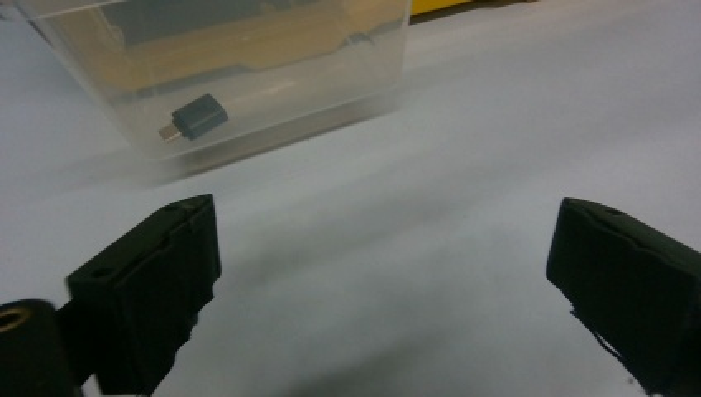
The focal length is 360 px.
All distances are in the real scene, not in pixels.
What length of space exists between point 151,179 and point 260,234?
6.2 centimetres

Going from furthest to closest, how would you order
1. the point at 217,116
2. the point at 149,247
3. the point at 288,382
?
the point at 217,116 → the point at 288,382 → the point at 149,247

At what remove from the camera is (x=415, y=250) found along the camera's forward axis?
0.145 m

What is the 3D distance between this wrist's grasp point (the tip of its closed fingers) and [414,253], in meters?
0.037

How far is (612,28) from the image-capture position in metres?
0.223

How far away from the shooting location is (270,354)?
0.408 ft

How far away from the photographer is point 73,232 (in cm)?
15.2

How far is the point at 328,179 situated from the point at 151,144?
74 mm

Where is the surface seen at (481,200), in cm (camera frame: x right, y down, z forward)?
(5.7, 0.1, 15.7)

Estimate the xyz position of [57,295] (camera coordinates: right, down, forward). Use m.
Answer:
(-0.113, 0.037, 0.136)

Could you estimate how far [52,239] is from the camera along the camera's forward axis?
150 millimetres

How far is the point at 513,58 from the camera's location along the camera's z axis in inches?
8.22

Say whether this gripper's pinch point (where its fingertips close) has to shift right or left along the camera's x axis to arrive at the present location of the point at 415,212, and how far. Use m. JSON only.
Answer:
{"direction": "right", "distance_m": 0.018}

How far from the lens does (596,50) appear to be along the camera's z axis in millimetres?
212

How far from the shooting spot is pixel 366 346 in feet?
0.411

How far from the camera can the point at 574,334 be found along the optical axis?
12.6cm

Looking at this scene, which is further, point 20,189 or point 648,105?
point 648,105

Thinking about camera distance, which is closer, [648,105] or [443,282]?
[443,282]

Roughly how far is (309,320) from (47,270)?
0.356 ft

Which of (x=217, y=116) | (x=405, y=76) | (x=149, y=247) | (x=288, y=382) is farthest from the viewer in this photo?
(x=405, y=76)

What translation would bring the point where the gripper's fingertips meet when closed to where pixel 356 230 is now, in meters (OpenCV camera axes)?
(-0.007, 0.006, 0.036)

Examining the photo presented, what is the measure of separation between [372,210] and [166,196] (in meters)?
0.093

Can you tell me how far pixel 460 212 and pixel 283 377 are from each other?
94 millimetres

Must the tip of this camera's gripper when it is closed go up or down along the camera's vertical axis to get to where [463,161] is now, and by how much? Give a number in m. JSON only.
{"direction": "up", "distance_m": 0.025}

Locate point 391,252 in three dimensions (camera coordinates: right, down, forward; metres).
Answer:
(0.016, 0.021, 0.144)

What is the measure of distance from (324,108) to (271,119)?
28 millimetres

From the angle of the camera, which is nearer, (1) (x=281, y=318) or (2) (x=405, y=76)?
(1) (x=281, y=318)
